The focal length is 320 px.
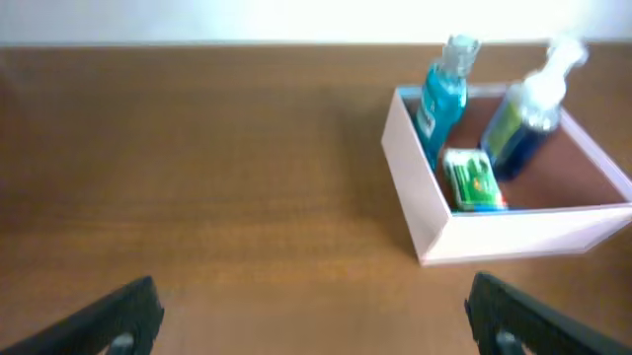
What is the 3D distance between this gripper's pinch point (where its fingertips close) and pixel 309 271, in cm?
24.6

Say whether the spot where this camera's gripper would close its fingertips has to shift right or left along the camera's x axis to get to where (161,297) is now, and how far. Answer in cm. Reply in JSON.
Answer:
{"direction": "left", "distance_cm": 15.0}

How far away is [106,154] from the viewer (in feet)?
1.400

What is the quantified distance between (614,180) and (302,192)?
324mm

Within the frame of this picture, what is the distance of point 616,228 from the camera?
314mm

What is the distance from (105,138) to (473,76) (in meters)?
0.615

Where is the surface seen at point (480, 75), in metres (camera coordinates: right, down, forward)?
(0.302, -0.190, 0.588)

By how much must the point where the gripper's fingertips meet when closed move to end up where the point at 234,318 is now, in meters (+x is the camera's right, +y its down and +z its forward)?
(-0.076, 0.098, 0.205)

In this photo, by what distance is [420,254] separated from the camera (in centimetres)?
34.2

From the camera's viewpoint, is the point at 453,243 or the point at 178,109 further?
the point at 178,109

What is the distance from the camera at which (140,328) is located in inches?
3.33

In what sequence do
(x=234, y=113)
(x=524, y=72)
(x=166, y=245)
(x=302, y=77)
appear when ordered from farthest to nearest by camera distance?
(x=524, y=72) > (x=302, y=77) > (x=234, y=113) > (x=166, y=245)

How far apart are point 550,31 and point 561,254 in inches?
21.44

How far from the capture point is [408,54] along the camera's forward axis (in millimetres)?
626

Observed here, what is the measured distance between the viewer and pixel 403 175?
37.9 cm

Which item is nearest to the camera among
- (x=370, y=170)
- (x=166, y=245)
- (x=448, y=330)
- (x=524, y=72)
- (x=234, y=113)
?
(x=448, y=330)

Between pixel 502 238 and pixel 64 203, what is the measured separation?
48.0 centimetres

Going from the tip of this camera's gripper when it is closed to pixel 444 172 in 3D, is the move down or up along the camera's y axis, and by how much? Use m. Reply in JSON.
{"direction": "up", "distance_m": 0.042}

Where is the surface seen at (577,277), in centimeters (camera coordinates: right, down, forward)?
(27.9, 10.6, 34.0)

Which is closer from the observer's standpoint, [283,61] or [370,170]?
[370,170]

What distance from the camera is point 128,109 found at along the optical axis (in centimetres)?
48.7

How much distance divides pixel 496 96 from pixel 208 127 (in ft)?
1.286

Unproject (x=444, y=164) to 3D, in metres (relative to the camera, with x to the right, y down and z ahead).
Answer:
(0.165, -0.018, 0.412)

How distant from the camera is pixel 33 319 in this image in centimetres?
29.2

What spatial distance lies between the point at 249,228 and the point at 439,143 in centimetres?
23.7

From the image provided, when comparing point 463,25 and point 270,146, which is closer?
point 270,146

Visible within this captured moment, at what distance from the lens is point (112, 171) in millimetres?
408
